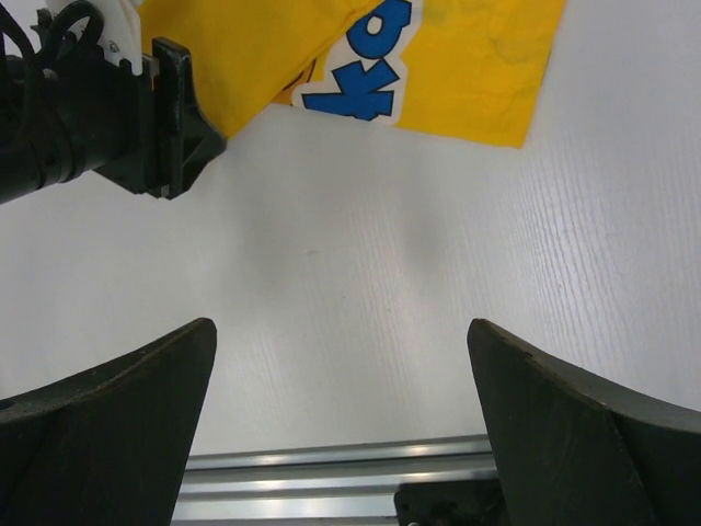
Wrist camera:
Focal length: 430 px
**What's the distance from my viewpoint to the mat seen at (471, 77)?
A: 0.077 m
B: 0.192 m
C: 0.122 m
D: 0.303 m**
D

**Say which is nearer to the lens: the spot at (147, 104) or the spot at (72, 457).
A: the spot at (72, 457)
B: the spot at (147, 104)**
A

**Compute the norm of the vector from the spot at (229, 36) to the mat seen at (471, 77).
A: 0.072 m
B: 0.118 m
C: 0.318 m
D: 0.194 m**
D

**Which of these is closer to the viewer: the spot at (103, 45) or the spot at (251, 425)?
A: the spot at (103, 45)
B: the spot at (251, 425)**
A

**Report the depth value at the spot at (576, 465).
A: 0.043 m
B: 0.080 m**
B

**need distance the spot at (72, 457) to the spot at (103, 45)
A: 0.246 m
B: 0.139 m
C: 0.433 m**
A

**From the camera, how far is the spot at (229, 36)?
A: 0.341 m
B: 0.222 m
C: 0.525 m**
A

**Along the viewing direction, how far away is the spot at (310, 71)?
A: 0.165 m
B: 0.331 m**
B

